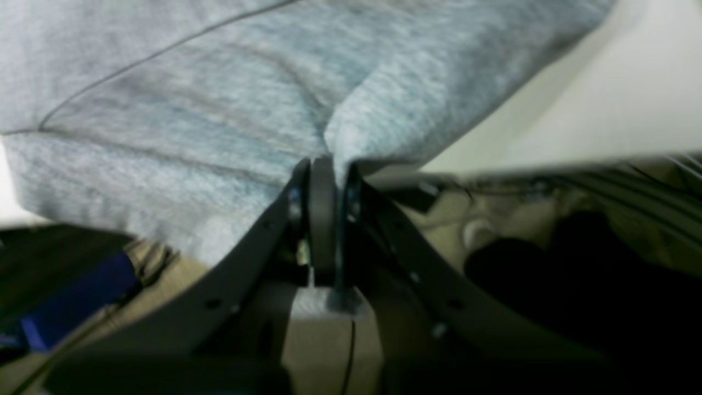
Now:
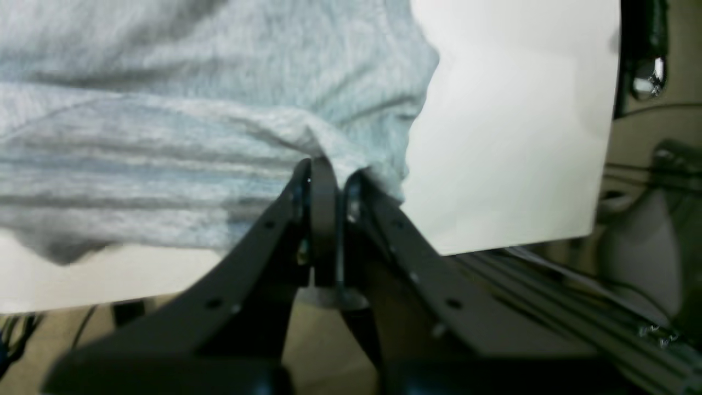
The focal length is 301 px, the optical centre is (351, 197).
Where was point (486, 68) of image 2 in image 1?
out of view
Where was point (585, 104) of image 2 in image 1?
out of view
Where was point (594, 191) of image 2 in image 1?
out of view
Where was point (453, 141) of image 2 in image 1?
out of view
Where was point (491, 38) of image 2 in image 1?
out of view
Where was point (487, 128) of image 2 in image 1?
out of view
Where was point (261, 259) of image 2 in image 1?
on the gripper
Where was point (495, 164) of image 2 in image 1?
out of view
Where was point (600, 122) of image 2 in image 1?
out of view
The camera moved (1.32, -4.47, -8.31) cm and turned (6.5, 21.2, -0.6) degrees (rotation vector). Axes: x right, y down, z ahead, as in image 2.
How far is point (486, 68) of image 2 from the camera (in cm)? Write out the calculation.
Same point in image 1: out of view, so can't triangulate
Depth by eye ≈ 20.3 cm
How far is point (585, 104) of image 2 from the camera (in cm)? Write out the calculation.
Same point in image 1: out of view, so can't triangulate
Depth by eye ≈ 23.9 cm
